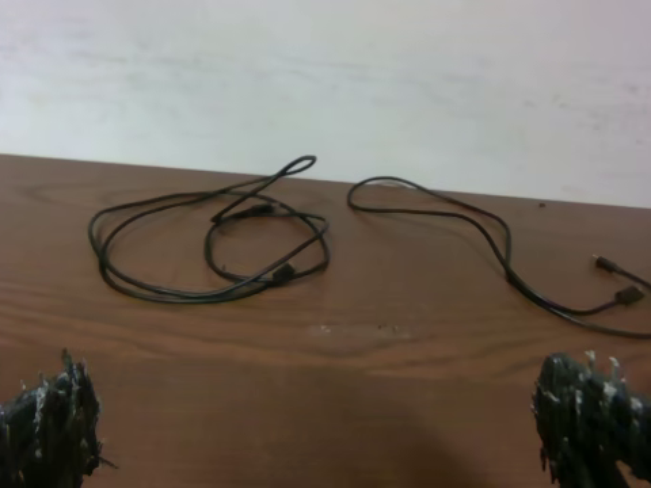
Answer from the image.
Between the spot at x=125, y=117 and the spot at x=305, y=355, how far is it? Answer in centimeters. My estimate is 41.7 centimeters.
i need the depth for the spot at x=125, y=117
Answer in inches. 21.8 inches from the camera.
